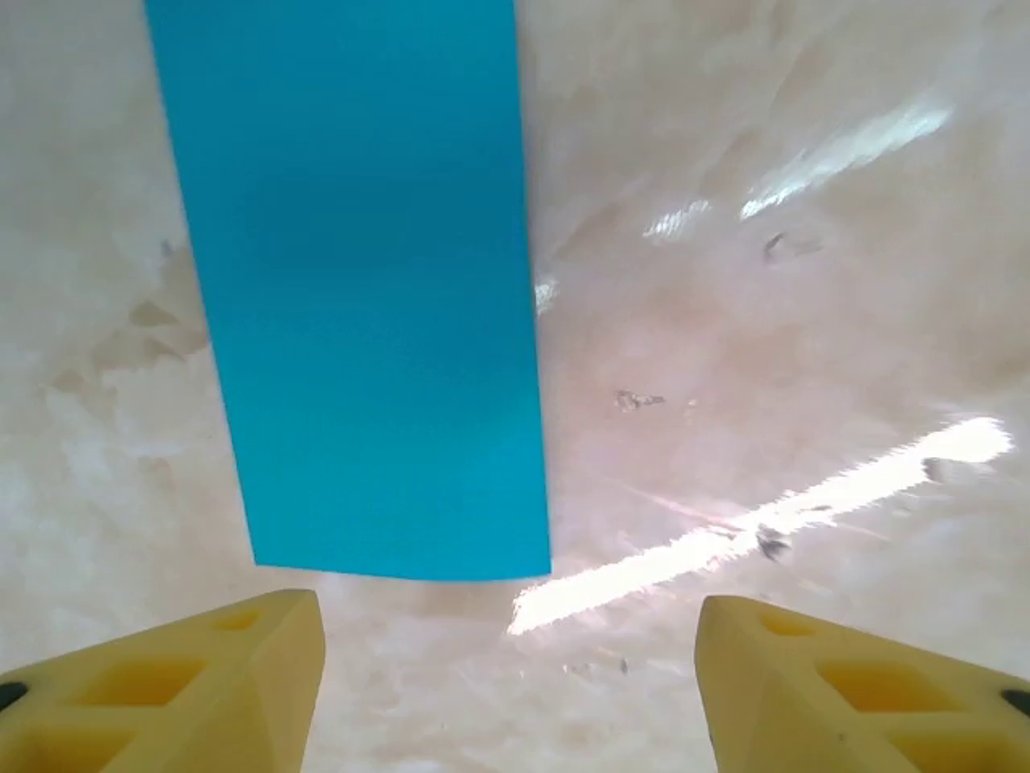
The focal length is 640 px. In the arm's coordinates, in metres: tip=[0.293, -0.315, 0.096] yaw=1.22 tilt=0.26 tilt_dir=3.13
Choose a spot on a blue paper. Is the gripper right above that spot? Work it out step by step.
Blue paper: pixel (348, 129)
Where the gripper would land: (537, 450)
Gap right in the image ≈ -0.051 m
Gap up in the image ≈ 0.086 m
Image right, in the arm's axes = (cos(yaw), sin(yaw)) = (cos(1.22), sin(1.22)) = (0.344, 0.939)
Image up, in the arm's axes = (-sin(yaw), cos(yaw)) = (-0.939, 0.344)
Move = gap right × image right + gap up × image up = -0.051 × (0.344, 0.939) + 0.086 × (-0.939, 0.344) = (-0.098, -0.018) m
Goal = tip + move = (0.293, -0.315) + (-0.098, -0.018) = (0.195, -0.333) m
Length of the move = √((-0.098)² + (-0.018)²) = 0.100 m
Lined up (within 0.02 m)? 0.100 ≥ 0.02, so no
